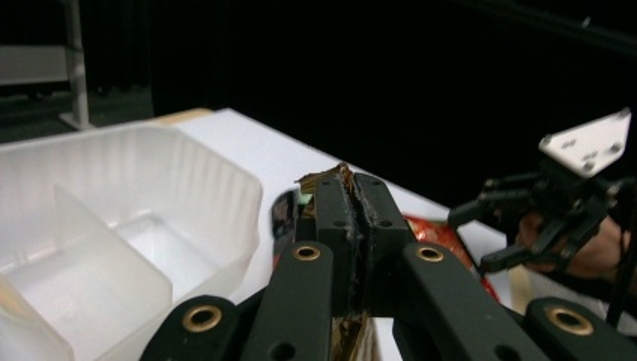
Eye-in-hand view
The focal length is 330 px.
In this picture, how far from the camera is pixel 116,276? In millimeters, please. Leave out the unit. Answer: 223
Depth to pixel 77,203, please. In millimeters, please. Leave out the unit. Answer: 221
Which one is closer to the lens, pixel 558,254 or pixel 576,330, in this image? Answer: pixel 576,330
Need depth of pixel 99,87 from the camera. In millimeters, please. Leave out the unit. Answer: 1981
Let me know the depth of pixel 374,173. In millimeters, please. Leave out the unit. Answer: 1465
